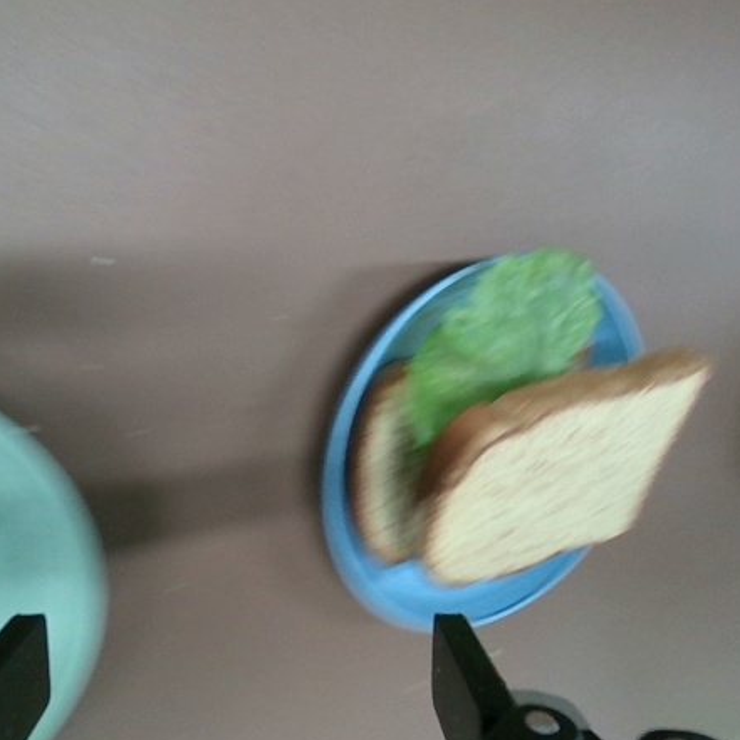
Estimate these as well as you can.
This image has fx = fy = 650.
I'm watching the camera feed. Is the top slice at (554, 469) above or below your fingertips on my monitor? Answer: above
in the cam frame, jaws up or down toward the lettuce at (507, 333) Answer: up
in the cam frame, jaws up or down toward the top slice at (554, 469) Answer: up
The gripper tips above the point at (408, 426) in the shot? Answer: no
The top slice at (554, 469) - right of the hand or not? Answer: yes
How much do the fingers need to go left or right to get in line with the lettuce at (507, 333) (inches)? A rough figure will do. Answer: right by 4 in
